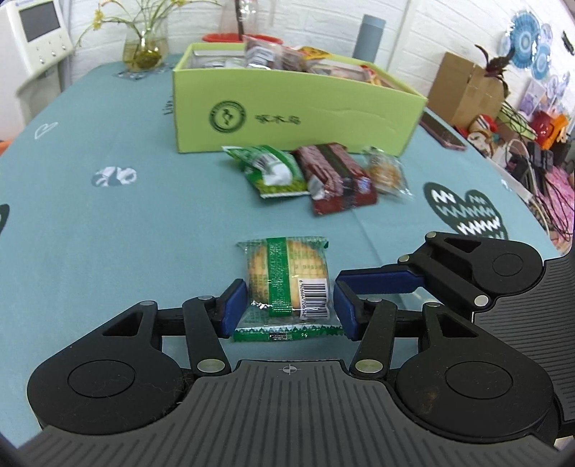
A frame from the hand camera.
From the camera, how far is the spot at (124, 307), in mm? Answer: The spot at (124, 307) lies at roughly 140 mm from the camera.
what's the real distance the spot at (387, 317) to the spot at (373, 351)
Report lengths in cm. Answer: A straight line from the spot at (387, 317) to the spot at (373, 351) would be 2.4 cm long.
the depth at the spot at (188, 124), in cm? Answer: From the viewpoint of this photo, the spot at (188, 124) is 23.1 cm away.
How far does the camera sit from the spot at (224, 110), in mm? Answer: Measured from the camera, the spot at (224, 110) is 232 mm away.
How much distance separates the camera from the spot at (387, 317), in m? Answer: The z-distance from the camera to the spot at (387, 317) is 0.088 m.
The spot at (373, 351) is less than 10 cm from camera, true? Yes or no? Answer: yes
